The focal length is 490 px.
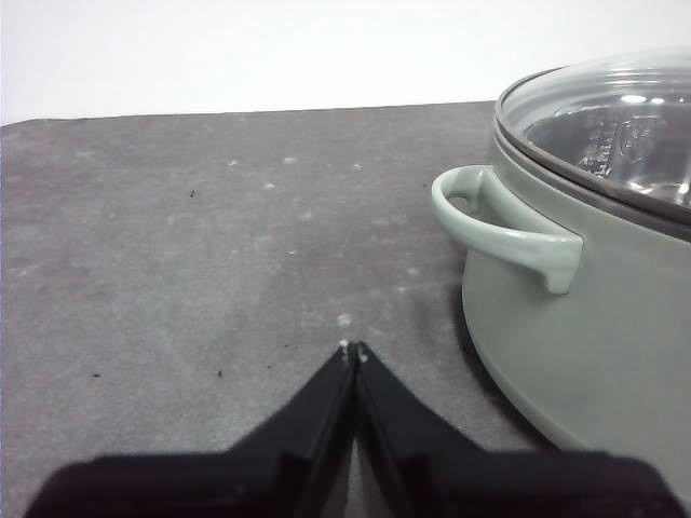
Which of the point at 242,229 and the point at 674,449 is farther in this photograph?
the point at 242,229

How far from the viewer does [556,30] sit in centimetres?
70.4

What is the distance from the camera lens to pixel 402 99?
0.740m

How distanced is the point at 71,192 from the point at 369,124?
0.368m

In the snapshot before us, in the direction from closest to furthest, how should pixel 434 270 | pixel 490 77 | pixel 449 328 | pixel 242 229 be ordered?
pixel 449 328, pixel 434 270, pixel 242 229, pixel 490 77

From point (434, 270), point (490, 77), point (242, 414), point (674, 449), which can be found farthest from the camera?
point (490, 77)

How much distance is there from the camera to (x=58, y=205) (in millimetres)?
478

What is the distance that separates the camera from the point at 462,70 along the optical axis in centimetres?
72.4

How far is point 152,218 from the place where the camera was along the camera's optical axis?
17.82 inches

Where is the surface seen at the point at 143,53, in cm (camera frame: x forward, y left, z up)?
(67.7, 28.9, 28.4)

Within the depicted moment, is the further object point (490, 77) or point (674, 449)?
point (490, 77)

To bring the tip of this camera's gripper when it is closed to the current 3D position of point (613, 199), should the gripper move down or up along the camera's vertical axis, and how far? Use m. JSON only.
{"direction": "up", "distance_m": 0.047}

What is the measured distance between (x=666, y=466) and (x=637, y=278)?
0.237 ft

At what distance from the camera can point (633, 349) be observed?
17.1 cm

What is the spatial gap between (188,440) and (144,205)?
0.294 meters

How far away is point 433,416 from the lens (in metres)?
0.090

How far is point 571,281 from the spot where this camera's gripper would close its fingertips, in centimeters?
9.6

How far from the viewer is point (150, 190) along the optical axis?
506 millimetres

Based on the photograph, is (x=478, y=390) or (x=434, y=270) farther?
(x=434, y=270)

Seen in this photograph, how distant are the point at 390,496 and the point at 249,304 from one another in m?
0.275

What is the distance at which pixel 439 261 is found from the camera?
0.382 meters

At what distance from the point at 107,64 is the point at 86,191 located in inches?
10.76

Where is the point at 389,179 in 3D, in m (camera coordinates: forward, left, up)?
(0.515, -0.037, 0.084)

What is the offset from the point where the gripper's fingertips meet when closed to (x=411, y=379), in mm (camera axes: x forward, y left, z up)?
(149, -34, -42)

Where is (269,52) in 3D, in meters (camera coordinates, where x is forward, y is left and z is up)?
(0.688, 0.118, 0.291)

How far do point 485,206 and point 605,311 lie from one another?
0.233 feet

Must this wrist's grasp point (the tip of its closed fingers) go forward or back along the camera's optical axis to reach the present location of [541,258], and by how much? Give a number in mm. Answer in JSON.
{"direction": "forward", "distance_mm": 44}
